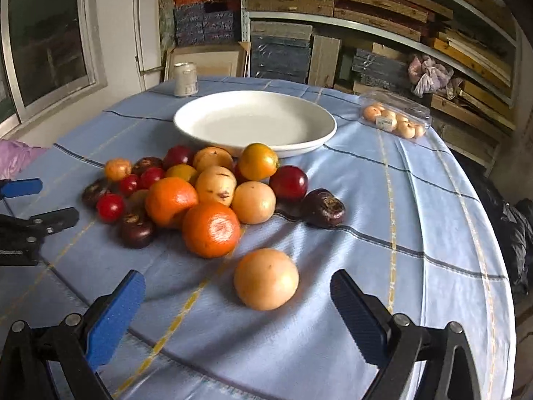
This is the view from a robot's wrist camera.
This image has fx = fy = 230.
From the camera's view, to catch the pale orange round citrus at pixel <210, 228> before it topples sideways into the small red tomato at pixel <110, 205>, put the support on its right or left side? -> left
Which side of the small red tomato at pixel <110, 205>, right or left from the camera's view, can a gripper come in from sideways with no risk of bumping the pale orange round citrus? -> left
